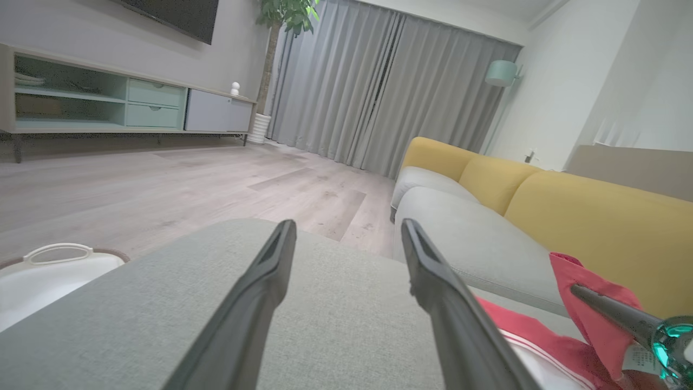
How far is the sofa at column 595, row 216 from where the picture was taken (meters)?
0.93

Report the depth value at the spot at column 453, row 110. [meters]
3.45

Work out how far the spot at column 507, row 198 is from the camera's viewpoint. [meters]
1.64

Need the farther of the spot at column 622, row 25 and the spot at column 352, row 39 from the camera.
spot at column 352, row 39

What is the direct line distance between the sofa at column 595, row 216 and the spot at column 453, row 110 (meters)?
2.89

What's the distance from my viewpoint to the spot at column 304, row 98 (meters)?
3.74

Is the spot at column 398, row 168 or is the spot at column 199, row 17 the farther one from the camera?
spot at column 398, row 168

